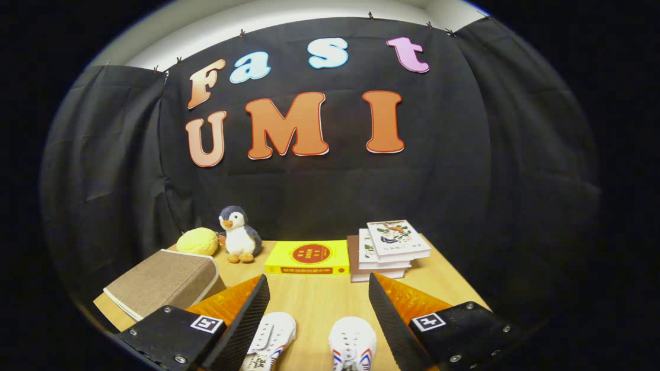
Q1. Could you check if the spot at pixel (443,211) is closer to the camera than 1000 mm? (yes/no)
A1. yes

Q2. What depth would a depth sensor at the camera report for the spot at pixel (188,312)? (Unit: millimeters) Just the number.
A2. 57

Q3. The spot at pixel (367,183) is how far from the camera? (Unit: millimeters) Just the number.
A3. 812

